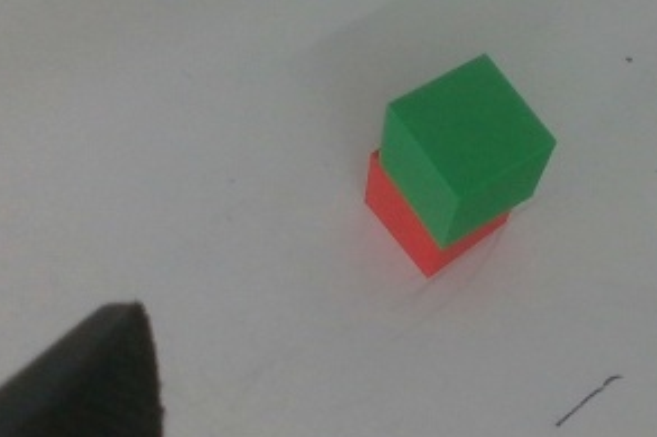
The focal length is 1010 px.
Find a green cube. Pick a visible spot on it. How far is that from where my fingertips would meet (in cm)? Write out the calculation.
Where the fingertips would meet: pixel (472, 379), depth ≈ 11.9 cm
Green cube: pixel (467, 144), depth ≈ 41.4 cm
Ahead = object depth - fingertip depth = 41.4 - 11.9 = 29.5 cm
Right of the fingertips ≈ 0.8 cm
Down from the fingertips ≈ -1.9 cm
Straight-line distance = sqrt(ahead^2 + right^2 + down^2) = sqrt(29.5^2 + 0.8^2 + (-1.9)^2) = 29.6 cm
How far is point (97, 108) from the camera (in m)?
0.536
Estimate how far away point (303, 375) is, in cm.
46.9
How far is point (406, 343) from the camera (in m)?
0.480
